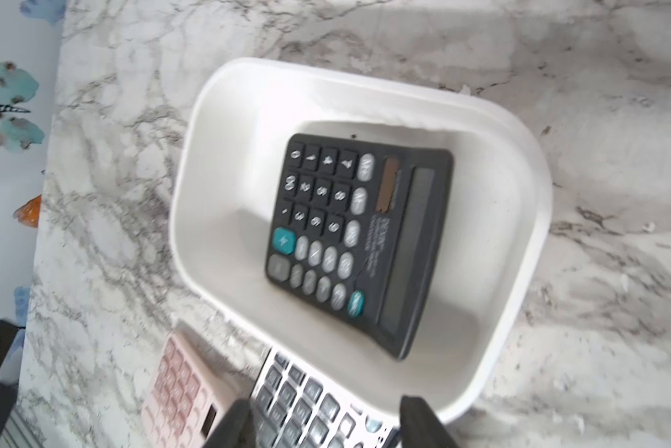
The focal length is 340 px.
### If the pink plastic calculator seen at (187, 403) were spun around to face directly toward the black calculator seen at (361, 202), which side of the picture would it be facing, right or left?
right

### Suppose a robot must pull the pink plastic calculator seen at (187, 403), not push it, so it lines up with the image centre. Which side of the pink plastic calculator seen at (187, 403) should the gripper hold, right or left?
right

